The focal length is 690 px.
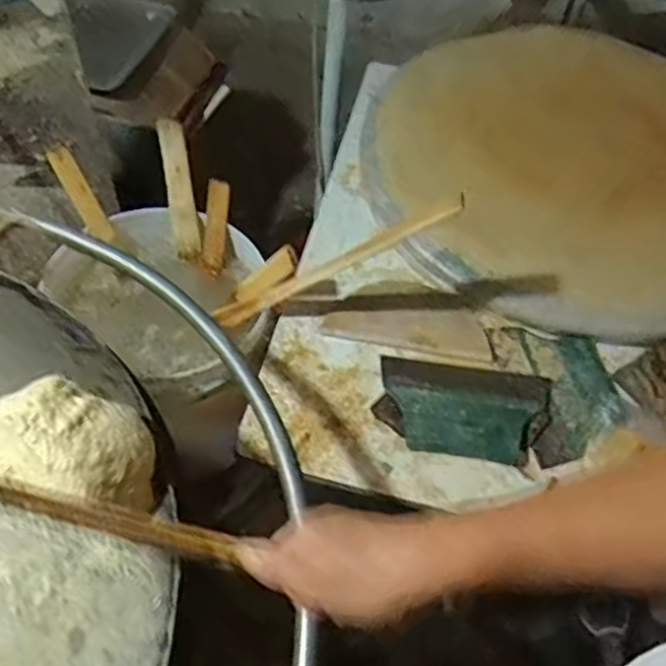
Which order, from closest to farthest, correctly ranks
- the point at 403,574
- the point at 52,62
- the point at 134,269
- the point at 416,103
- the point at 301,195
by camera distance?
the point at 403,574 → the point at 134,269 → the point at 52,62 → the point at 416,103 → the point at 301,195

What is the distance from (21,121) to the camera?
3.087ft

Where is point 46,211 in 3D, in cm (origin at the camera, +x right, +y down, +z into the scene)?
(-43.0, -18.2, 103.0)

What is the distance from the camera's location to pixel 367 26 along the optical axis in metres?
2.598

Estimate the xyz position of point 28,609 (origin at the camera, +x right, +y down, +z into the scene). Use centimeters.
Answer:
(-20.5, 18.7, 46.5)

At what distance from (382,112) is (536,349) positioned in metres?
0.443

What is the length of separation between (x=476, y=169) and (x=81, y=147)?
591mm

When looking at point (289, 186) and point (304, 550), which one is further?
point (289, 186)

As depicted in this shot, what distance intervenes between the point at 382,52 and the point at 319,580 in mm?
2553

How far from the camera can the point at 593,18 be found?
2.283 m

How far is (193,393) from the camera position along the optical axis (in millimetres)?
815

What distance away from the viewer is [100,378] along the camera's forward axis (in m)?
0.580

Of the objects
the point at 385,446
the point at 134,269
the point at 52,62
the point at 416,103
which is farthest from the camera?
the point at 416,103

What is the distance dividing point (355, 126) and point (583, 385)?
0.570 meters

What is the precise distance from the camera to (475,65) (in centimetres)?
106.8

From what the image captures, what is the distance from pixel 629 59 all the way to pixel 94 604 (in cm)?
122.9

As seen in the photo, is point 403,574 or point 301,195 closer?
point 403,574

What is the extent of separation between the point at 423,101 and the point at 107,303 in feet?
1.834

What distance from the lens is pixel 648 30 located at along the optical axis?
214.3 cm

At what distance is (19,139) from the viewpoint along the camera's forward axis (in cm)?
95.2

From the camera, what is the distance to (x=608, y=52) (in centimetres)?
122.5

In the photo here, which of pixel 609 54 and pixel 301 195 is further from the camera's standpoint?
pixel 301 195

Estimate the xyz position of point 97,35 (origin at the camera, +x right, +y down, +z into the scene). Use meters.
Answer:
(-0.511, -0.647, 1.494)
